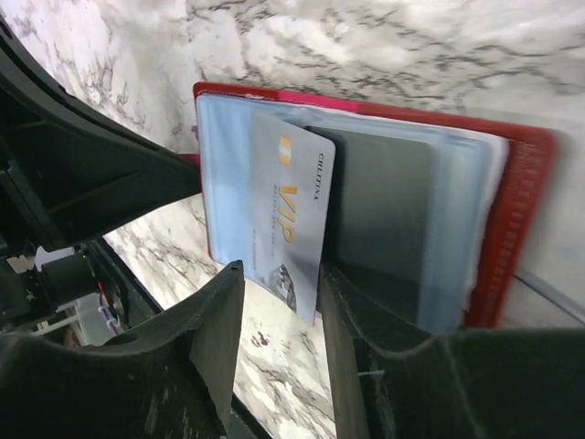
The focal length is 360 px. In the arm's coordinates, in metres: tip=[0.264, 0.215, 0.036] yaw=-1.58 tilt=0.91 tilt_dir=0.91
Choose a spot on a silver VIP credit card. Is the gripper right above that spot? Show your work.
Silver VIP credit card: at (288, 215)
Where the gripper would land: (299, 260)
Gap right in the picture: about -0.005 m
Gap up in the picture: about 0.020 m
Picture right, in the arm's axes = (cos(yaw), sin(yaw)) = (cos(-1.58), sin(-1.58)) = (-0.009, -1.000)
Picture up, in the arm's axes = (-sin(yaw), cos(yaw)) = (1.000, -0.009)
Move = gap right * picture right + gap up * picture up = -0.005 * (-0.009, -1.000) + 0.020 * (1.000, -0.009) = (0.020, 0.005) m
Target = tip + move = (0.264, 0.215) + (0.020, 0.005) = (0.284, 0.220) m
Distance to move = sqrt(0.020^2 + 0.005^2) = 0.021 m
Lined up (within 0.02 m)? 0.021 >= 0.02, so no
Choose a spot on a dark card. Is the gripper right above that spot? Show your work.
Dark card: at (384, 210)
Where the gripper would land: (299, 260)
Gap right in the picture: about 0.040 m
Gap up in the picture: about 0.031 m
Picture right, in the arm's axes = (cos(yaw), sin(yaw)) = (cos(-1.58), sin(-1.58)) = (-0.009, -1.000)
Picture up, in the arm's axes = (-sin(yaw), cos(yaw)) = (1.000, -0.009)
Move = gap right * picture right + gap up * picture up = 0.040 * (-0.009, -1.000) + 0.031 * (1.000, -0.009) = (0.031, -0.040) m
Target = tip + move = (0.264, 0.215) + (0.031, -0.040) = (0.295, 0.175) m
Distance to move = sqrt(0.031^2 + (-0.040)^2) = 0.051 m
Lined up (within 0.02 m)? 0.051 >= 0.02, so no
